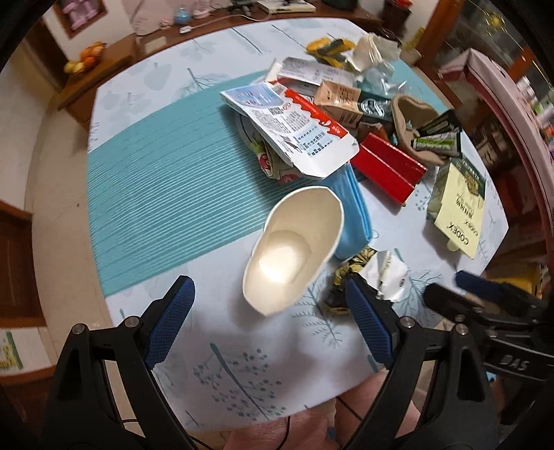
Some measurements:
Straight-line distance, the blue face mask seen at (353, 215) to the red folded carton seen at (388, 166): 3.0 inches.
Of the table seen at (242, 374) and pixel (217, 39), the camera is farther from pixel (217, 39).
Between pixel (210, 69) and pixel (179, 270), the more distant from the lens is pixel (210, 69).
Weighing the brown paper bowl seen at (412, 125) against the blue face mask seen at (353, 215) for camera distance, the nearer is the blue face mask.
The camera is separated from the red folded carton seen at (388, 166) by 7.8 inches.
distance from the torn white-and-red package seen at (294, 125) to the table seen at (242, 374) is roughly 10.1 inches
